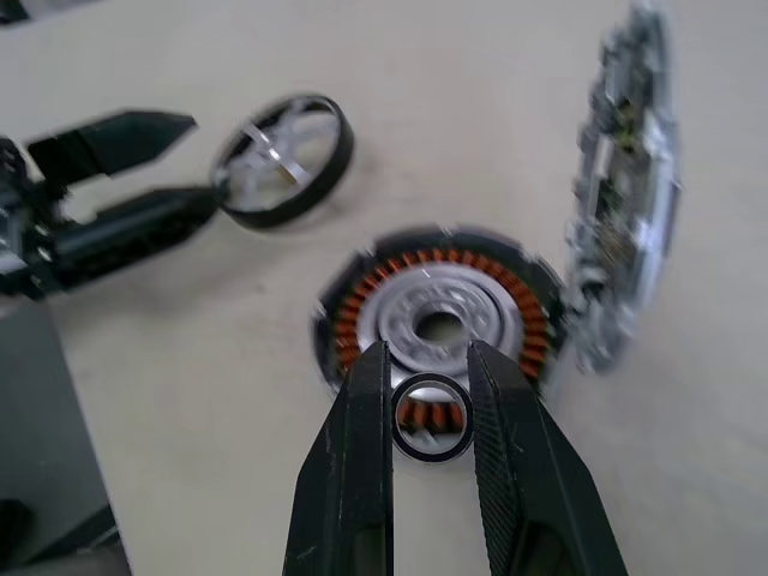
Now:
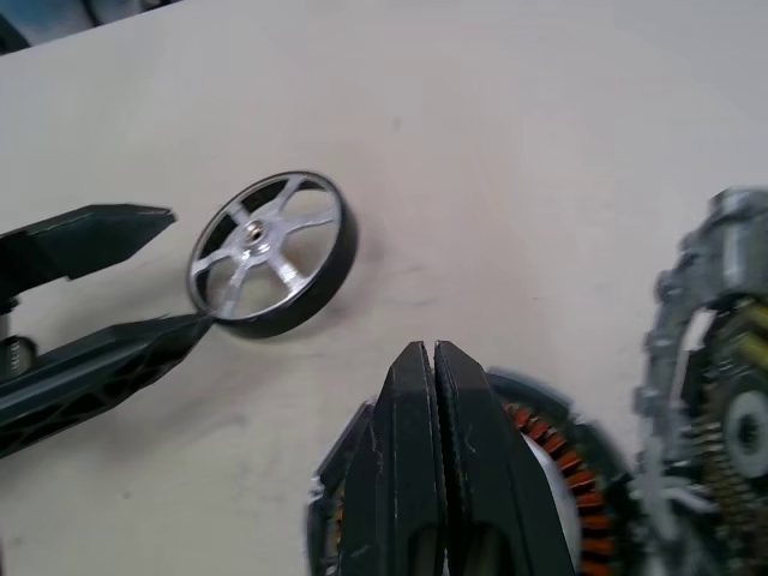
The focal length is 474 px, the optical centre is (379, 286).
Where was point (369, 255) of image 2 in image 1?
[366, 167]
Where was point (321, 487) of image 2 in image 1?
[322, 309]
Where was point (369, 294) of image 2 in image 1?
[365, 196]
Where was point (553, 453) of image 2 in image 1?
[507, 286]
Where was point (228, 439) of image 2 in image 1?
[248, 302]
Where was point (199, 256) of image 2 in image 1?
[221, 169]
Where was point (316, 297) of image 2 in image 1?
[319, 190]
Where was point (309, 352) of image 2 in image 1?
[314, 239]
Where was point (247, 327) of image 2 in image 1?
[261, 218]
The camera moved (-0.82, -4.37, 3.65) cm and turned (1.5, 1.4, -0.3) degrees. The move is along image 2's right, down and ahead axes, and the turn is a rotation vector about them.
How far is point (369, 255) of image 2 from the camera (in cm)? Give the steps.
Same point in image 1: (366, 167)
Lens distortion: small
With the camera's turn undone = (366, 167) rotated by (-1.5, -1.4, 0.3) degrees = (355, 180)
Shift in y = 180 - 255 = -75 px
Pixels from centre = 180 - 286 = -106 px
Depth = (focal length · move down - pixels from centre · move ahead) / shift = (474 · (-4.37) - (-106) · 3.65) / (-75) = (-2071.38 - (-386.9)) / (-75) = -1684.48 / (-75) = 22.5 cm
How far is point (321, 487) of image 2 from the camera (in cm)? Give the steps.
Same point in image 1: (322, 309)
Lens distortion: small
With the camera's turn undone = (322, 309) rotated by (-1.5, -1.4, 0.3) degrees = (310, 321)
Shift in y = 321 - 487 = -166 px
Pixels from centre = 321 - 286 = 35 px
Depth = (focal length · move down - pixels from centre · move ahead) / shift = (474 · (-4.37) - 35 · 3.65) / (-166) = (-2071.38 - 127.75) / (-166) = -2199.13 / (-166) = 13.2 cm
